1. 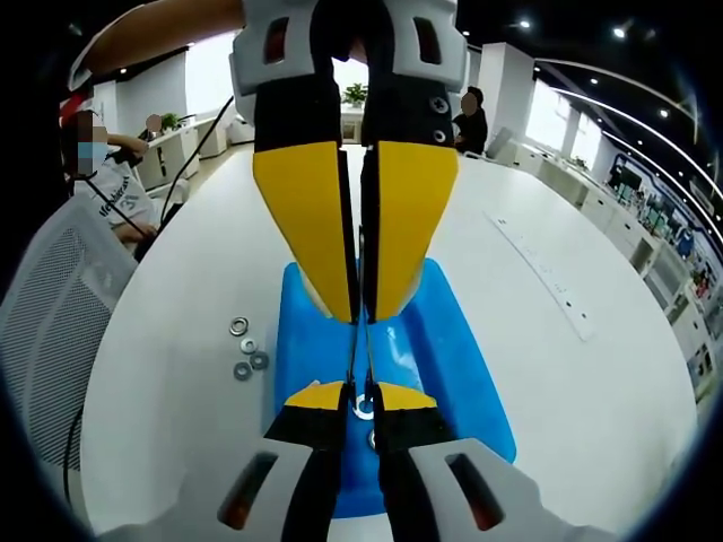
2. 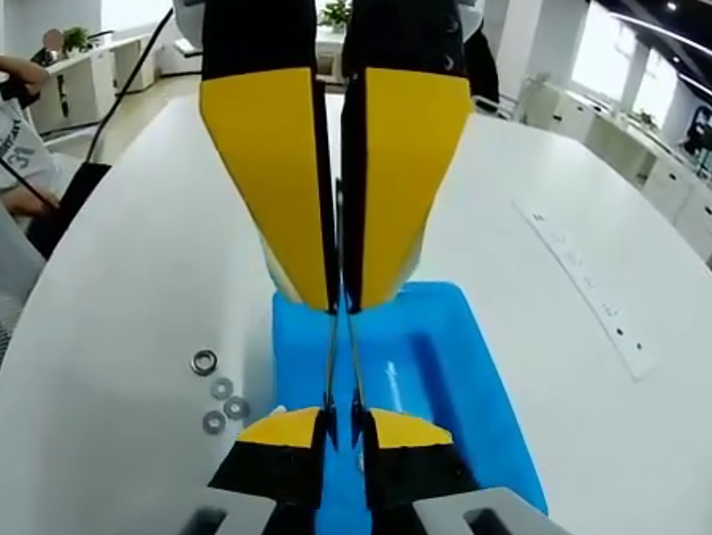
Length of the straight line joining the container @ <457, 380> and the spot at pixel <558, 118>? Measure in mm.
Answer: I get 3839 millimeters.
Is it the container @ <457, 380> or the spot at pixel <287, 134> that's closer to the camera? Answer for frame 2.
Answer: The spot at pixel <287, 134> sits closer.
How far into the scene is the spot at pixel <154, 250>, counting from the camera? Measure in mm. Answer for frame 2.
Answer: It's about 275 millimeters away.
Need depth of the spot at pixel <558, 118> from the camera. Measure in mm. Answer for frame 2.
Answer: Maybe 2901 millimeters.
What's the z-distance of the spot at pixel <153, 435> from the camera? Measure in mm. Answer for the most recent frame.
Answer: About 160 millimeters.
